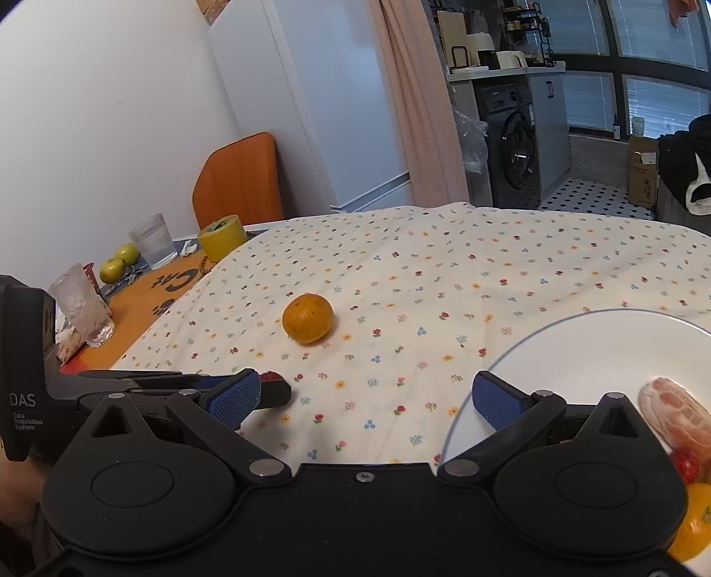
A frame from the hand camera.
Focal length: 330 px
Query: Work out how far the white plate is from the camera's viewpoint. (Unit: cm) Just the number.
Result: 16.5
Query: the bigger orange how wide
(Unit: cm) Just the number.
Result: 4.4
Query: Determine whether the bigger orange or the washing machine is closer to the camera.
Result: bigger orange
